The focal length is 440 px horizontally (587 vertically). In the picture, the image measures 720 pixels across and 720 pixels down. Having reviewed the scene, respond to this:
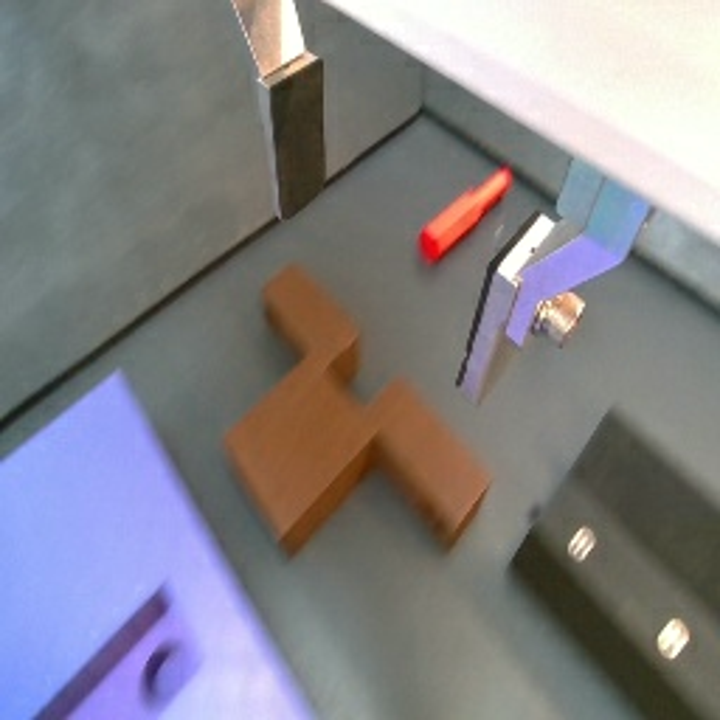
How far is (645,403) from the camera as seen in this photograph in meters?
0.30

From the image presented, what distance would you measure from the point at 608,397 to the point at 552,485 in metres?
0.07

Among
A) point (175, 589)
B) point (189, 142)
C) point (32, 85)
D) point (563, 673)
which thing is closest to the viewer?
point (175, 589)

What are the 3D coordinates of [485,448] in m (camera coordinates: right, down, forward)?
(0.086, 0.041, 0.283)

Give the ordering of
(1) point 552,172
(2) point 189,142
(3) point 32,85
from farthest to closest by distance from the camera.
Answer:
(1) point 552,172 → (2) point 189,142 → (3) point 32,85

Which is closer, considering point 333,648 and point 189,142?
point 333,648

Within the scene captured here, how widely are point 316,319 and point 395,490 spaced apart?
0.10m

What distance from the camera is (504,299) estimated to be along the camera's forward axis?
0.379 feet

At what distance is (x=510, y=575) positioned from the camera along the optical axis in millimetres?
246

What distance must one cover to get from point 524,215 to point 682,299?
13.0 cm

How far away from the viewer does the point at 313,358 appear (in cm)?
28.1

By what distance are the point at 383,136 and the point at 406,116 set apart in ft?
0.11

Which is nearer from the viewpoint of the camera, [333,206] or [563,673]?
[563,673]

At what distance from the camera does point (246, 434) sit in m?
0.26

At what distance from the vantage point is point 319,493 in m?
0.24

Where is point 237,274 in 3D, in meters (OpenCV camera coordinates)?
(-0.093, -0.055, 0.361)

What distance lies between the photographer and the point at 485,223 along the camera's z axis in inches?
15.08

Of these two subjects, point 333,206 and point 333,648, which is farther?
point 333,206

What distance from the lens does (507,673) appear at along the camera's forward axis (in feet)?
0.73

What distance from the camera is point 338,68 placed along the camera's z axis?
40.4 centimetres

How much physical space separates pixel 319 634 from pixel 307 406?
0.10 metres

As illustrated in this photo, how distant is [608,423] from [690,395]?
96 millimetres

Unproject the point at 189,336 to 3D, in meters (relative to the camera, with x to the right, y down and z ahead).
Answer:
(-0.122, -0.015, 0.332)
